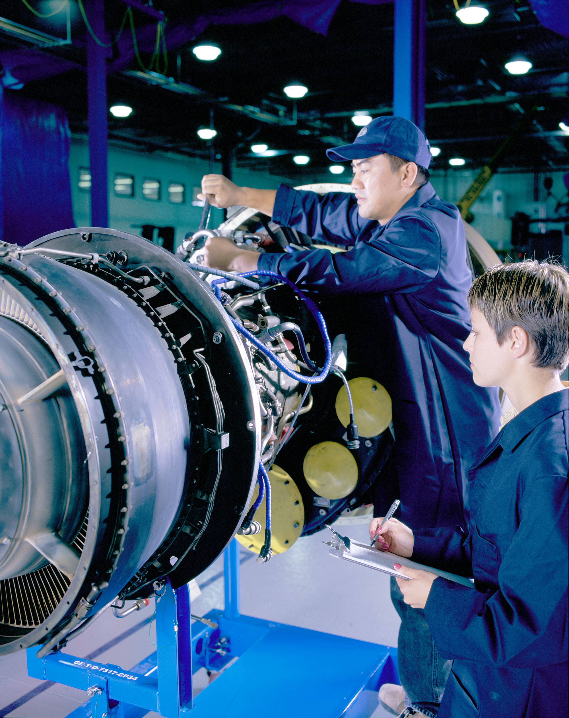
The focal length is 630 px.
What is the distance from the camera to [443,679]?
1.60 metres

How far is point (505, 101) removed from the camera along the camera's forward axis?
8055mm

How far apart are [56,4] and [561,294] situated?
217 inches

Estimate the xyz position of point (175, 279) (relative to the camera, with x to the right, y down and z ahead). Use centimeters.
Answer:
(-20, -15, 119)

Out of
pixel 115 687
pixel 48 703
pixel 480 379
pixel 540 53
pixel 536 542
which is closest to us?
pixel 536 542

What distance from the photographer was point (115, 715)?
5.05 feet

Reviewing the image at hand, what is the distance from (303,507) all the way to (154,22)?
16.9 ft

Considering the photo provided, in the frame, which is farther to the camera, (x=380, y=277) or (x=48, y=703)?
(x=48, y=703)

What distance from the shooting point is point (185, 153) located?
507 inches

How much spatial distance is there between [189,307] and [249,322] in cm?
22

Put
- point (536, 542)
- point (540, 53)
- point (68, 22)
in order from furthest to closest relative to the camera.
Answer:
point (540, 53), point (68, 22), point (536, 542)

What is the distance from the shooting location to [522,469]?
2.84ft

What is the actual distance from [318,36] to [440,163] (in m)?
8.56

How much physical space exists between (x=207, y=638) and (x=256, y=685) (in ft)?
1.29

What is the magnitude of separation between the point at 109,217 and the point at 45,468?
10.5 m

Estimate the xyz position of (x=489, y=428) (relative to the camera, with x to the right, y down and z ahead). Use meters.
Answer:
(0.52, 0.18, 1.61)

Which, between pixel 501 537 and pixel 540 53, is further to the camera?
pixel 540 53

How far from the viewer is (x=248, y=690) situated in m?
1.80

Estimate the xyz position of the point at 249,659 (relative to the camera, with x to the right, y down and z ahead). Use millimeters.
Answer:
(-109, 934, 1970)

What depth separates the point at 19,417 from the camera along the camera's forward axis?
0.86m

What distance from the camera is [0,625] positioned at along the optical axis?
0.98 m

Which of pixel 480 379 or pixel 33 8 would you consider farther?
pixel 33 8

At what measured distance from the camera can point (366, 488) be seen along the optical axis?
5.51 ft
